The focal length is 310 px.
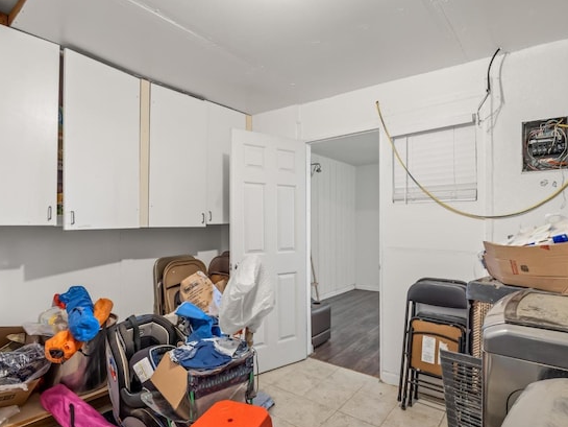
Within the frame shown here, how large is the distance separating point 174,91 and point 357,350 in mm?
2973

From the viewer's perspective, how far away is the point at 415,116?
243 cm

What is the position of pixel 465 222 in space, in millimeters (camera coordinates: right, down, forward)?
(1307, 70, 2207)

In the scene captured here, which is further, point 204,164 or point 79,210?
point 204,164

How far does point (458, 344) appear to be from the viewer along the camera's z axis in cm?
203

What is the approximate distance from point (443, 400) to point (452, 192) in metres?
1.50

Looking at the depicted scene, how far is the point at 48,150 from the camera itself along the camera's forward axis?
203 cm

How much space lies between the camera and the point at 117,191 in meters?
2.34

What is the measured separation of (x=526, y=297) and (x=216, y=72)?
94.6 inches

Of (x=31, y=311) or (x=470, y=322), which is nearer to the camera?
(x=470, y=322)

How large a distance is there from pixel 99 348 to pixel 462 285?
251cm

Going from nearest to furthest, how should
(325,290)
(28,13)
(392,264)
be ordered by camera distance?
1. (28,13)
2. (392,264)
3. (325,290)

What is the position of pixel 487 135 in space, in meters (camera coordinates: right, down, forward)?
(1.41, -0.54, 2.14)

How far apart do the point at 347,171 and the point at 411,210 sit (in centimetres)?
349

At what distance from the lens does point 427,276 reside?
7.74ft

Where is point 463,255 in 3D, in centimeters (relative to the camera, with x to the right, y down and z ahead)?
(130, 30, 221)

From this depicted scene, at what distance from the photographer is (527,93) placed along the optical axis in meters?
2.00

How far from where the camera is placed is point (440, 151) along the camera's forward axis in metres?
2.35

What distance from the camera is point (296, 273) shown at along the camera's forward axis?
9.72 ft

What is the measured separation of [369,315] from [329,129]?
8.82 ft

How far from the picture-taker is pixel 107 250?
261cm

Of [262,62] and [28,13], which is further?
[262,62]

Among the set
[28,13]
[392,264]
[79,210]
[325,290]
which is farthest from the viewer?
[325,290]
